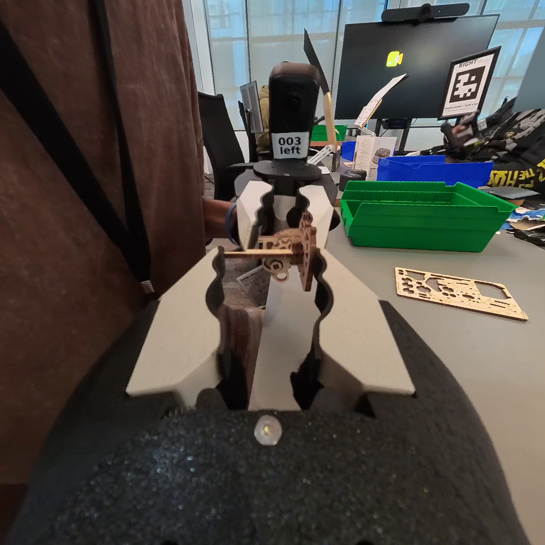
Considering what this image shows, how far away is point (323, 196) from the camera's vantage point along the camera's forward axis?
0.677 feet

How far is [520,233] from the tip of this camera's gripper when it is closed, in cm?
70.1

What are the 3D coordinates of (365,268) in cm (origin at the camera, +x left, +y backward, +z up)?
(-18.3, -44.8, 0.9)

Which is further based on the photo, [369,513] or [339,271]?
[339,271]

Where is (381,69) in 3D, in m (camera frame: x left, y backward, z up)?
(-1.416, -2.958, 2.628)

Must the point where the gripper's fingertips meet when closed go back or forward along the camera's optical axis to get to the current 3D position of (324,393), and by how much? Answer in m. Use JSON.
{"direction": "back", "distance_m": 0.093}

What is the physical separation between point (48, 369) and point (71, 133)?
15.1 cm

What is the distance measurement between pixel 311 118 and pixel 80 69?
0.585 ft

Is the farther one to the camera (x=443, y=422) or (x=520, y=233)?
(x=520, y=233)

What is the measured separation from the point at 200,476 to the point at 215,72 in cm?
578.8

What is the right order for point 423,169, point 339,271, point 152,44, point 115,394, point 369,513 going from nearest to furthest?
point 369,513
point 115,394
point 339,271
point 152,44
point 423,169

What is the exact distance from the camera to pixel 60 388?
0.15m

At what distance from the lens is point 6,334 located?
0.12 meters

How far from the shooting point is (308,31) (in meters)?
3.84

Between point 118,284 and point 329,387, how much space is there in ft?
0.69

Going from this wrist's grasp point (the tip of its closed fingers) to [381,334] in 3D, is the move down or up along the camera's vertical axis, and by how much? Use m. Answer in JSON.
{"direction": "down", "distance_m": 0.036}

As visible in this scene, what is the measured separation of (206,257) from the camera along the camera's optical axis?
11.9cm

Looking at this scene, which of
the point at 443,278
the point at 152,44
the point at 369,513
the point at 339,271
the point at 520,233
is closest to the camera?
the point at 369,513

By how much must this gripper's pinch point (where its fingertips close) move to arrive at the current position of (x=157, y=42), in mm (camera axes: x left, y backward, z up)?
(94, -35, 173)

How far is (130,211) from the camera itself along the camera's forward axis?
198mm

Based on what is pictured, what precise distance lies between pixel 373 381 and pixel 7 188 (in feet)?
0.64

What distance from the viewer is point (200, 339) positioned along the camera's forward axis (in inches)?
2.96

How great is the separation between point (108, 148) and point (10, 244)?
94 millimetres

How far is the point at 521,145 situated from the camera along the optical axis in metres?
0.87

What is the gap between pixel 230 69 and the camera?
13.938 feet

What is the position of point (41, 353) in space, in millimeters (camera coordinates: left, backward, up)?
(142, -141, -50)

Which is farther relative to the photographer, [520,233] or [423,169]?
[423,169]
